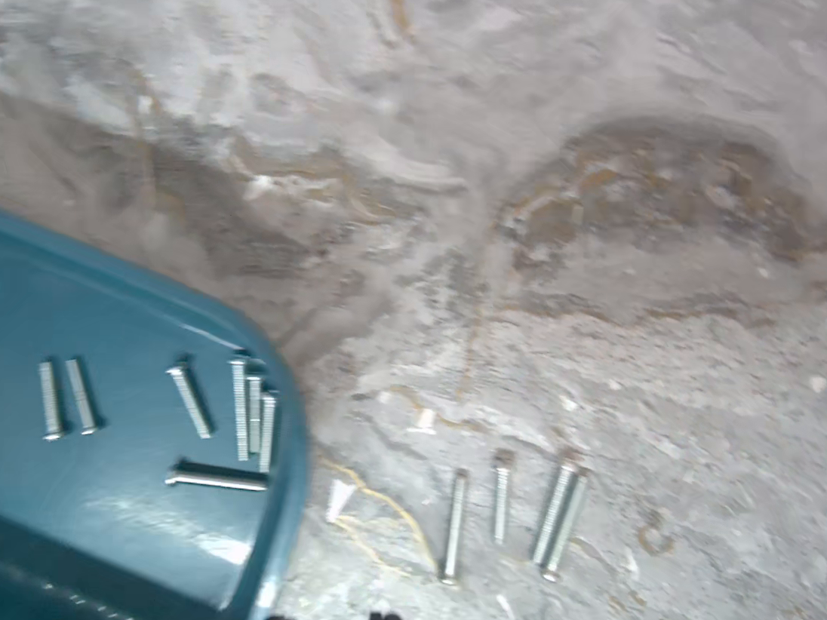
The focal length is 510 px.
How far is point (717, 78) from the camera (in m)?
0.200
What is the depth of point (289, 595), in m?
0.228
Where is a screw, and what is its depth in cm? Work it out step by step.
Pixel: (182, 366)
Edges: (176, 363), (203, 438)
Span in pixels = sqrt((203 - 176)**2 + (438 - 363)**2) = 80 px
Real span ~ 3.3 cm
Distance from the camera = focal length * real span / span in pixels = 510 * 3.3 / 80 = 21.0 cm
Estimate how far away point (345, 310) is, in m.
0.220
